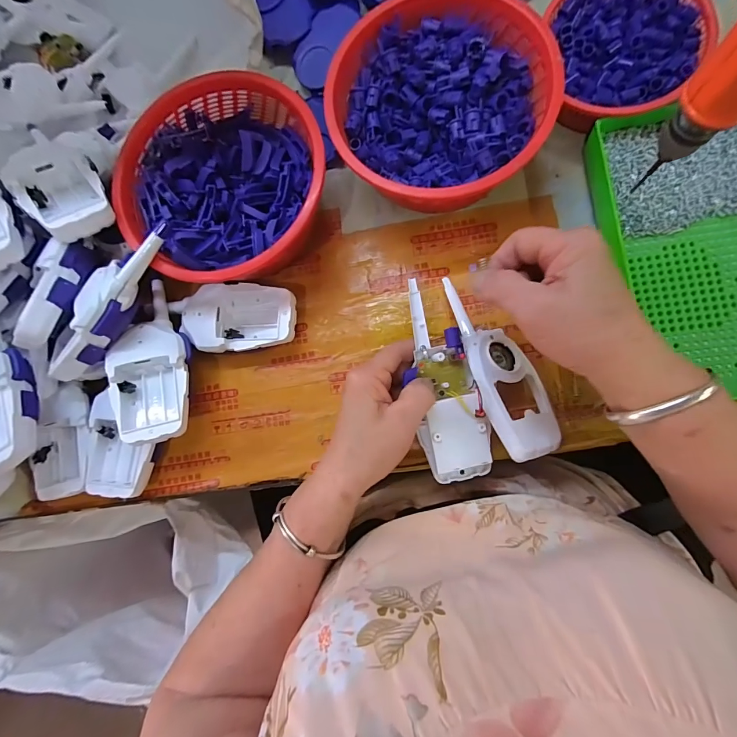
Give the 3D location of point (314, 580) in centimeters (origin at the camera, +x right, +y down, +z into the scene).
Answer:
(-4.0, 15.8, 28.3)

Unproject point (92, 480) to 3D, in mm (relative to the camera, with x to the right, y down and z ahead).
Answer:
(-251, 102, 346)

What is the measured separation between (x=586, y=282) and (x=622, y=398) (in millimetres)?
74

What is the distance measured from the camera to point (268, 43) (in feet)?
1.275

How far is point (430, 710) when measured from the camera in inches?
6.59

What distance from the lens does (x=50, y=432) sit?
1.222ft

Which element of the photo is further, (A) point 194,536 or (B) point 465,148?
(A) point 194,536

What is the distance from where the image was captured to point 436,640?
0.192 meters

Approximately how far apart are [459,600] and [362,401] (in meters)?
0.134

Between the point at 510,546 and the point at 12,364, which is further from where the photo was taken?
the point at 12,364

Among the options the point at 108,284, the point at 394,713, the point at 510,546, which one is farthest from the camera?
the point at 108,284

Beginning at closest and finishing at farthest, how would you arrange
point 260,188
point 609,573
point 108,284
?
point 609,573, point 108,284, point 260,188

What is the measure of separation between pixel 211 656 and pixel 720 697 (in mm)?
286

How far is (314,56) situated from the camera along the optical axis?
393 mm

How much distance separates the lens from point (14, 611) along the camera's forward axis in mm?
474

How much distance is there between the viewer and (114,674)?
440mm

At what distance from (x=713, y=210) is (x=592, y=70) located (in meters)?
0.160

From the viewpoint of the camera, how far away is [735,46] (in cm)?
16.8

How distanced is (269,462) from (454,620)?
0.211 metres

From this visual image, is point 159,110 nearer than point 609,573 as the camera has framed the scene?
No

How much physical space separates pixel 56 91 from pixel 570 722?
61.5cm

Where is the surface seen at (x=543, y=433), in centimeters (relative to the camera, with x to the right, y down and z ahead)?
(13.7, 5.1, 29.7)

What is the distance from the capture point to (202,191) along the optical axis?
0.339 meters
